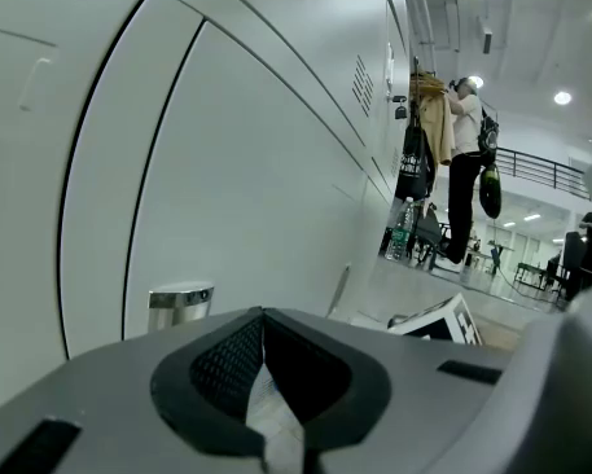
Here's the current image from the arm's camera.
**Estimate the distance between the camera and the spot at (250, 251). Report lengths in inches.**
About 5.4 inches

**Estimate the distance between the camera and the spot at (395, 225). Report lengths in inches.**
About 40.0 inches

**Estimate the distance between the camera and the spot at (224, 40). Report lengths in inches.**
About 2.7 inches

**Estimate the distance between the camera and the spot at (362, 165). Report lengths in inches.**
About 10.7 inches

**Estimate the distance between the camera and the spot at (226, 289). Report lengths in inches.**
About 5.1 inches

